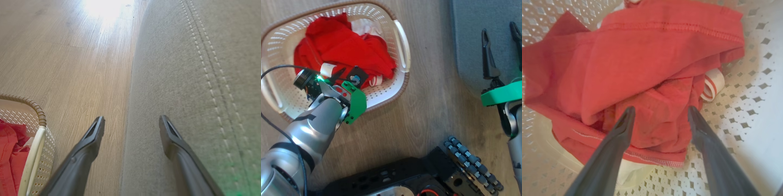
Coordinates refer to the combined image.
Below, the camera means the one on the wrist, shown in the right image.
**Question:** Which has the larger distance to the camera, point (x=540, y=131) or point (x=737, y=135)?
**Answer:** point (x=540, y=131)

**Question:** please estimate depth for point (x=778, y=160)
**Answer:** about 76 mm

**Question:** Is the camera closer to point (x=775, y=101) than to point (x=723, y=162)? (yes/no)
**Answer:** no

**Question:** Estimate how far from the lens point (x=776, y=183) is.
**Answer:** about 72 mm

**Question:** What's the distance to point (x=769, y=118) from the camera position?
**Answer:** about 91 mm

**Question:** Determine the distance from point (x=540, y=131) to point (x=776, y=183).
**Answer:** about 275 mm

